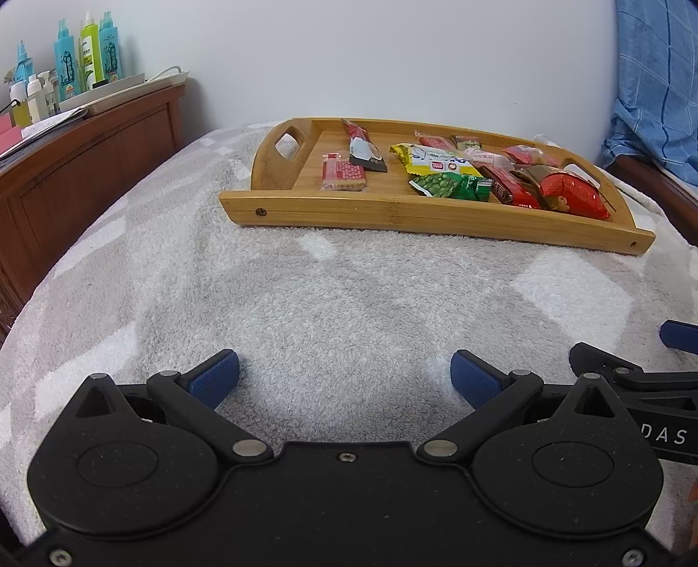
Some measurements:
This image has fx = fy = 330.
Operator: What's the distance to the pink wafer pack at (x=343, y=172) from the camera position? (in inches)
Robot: The pink wafer pack at (x=343, y=172) lies at roughly 10.6in from the camera.
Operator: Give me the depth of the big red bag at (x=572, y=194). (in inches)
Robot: The big red bag at (x=572, y=194) appears at a camera distance of 9.0in.
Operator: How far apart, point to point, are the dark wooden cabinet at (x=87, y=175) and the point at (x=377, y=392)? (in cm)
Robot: The distance of the dark wooden cabinet at (x=87, y=175) from the point at (x=377, y=392) is about 43.7cm.
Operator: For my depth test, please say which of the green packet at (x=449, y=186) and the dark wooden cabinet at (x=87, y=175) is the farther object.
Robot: Out of the green packet at (x=449, y=186) and the dark wooden cabinet at (x=87, y=175), the one further from the camera is the dark wooden cabinet.
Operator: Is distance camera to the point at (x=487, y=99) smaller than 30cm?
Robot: nope
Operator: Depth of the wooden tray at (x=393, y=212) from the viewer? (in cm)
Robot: The camera sees the wooden tray at (x=393, y=212) at a depth of 21.5cm.
